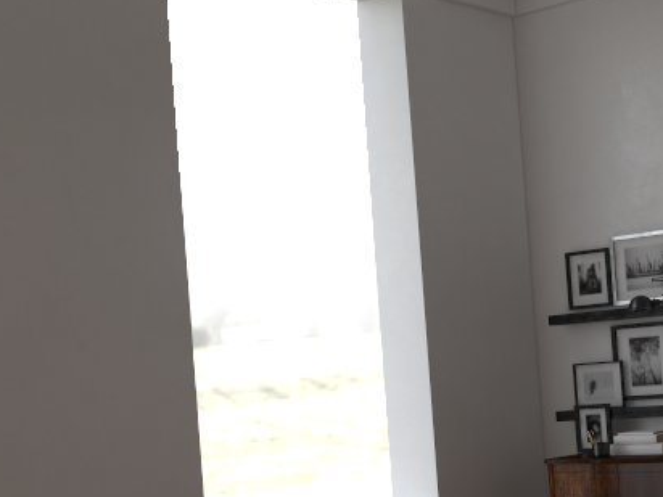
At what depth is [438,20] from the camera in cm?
763

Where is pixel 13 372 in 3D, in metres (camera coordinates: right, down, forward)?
(-1.18, 0.46, 5.30)

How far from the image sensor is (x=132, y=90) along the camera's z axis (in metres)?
5.93

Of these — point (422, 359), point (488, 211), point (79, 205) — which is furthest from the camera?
point (488, 211)

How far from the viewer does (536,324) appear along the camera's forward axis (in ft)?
26.3

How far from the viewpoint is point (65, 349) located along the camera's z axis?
5500 mm

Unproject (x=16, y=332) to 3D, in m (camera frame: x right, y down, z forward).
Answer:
(-1.18, 0.31, 5.34)

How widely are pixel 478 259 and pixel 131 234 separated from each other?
2.44 meters

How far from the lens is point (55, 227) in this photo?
5.54 meters

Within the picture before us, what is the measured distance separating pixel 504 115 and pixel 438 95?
0.61m

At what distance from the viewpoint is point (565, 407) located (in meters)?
7.87

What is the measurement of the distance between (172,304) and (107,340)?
0.40 m

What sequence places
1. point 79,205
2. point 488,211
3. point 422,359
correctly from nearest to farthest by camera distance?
point 79,205 → point 422,359 → point 488,211

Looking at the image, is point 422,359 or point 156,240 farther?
point 422,359

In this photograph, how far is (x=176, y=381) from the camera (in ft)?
19.4

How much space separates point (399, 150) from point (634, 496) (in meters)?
2.11

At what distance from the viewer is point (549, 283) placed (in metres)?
7.96

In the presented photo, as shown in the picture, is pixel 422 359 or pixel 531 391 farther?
pixel 531 391

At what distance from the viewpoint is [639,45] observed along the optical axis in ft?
25.1

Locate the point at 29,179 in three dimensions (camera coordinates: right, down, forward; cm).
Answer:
(-115, -26, 548)

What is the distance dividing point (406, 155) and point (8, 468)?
2947mm

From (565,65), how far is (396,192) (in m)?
1.30
